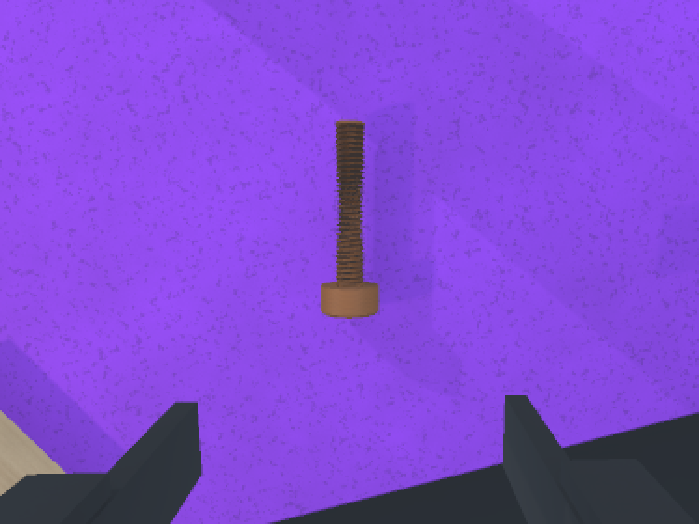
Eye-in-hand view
Of the point at (191, 398) and the bolt at (349, 284), which sits deeper in the scene?
point at (191, 398)
please estimate depth for the point at (194, 252)
I need it in meters. Leave out the unit.
0.279
Calculate the distance from the point at (191, 398) to the bolt at (349, 284). I need it in meters. Leave out the unit.
0.117
Work out how far the point at (442, 470) is from the camera's viewpoint. I need it in meters. Leave out the unit.
0.278
How much distance separates the camera from the point at (381, 304)? I need it in meters. Leave out the unit.
0.272
From this vantage point, how far off is the point at (92, 4)? I need it in meters. Leave out the unit.
0.271
